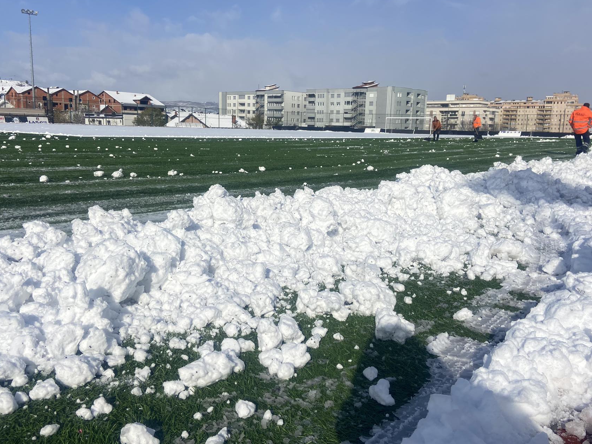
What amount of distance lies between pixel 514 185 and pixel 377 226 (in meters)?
3.77

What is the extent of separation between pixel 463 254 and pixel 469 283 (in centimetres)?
59

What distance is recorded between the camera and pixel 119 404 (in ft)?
6.72

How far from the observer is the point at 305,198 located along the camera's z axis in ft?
16.3

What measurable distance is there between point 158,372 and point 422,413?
131 cm

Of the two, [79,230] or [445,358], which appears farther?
[79,230]

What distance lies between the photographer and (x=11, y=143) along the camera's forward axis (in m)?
14.0

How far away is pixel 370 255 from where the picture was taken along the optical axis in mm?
4094

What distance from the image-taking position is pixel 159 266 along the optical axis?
314 centimetres

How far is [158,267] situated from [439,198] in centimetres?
379

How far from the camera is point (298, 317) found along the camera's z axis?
2993 mm

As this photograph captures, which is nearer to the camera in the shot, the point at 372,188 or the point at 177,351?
the point at 177,351

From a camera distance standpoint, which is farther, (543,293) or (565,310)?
(543,293)

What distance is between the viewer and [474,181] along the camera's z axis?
769 centimetres

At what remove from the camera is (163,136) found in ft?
78.7

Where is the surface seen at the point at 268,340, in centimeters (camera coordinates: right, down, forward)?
(-16, 68, 260)

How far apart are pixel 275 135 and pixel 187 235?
1124 inches

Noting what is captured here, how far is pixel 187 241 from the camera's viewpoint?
3592 mm

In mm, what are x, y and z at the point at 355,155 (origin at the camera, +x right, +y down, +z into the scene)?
(1876, -2092, 14336)

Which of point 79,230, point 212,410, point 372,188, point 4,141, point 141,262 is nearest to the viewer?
point 212,410

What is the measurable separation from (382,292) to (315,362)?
89 cm

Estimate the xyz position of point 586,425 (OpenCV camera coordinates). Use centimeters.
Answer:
(130, 91, 206)

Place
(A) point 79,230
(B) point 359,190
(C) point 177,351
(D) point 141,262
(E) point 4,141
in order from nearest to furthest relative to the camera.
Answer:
(C) point 177,351, (D) point 141,262, (A) point 79,230, (B) point 359,190, (E) point 4,141
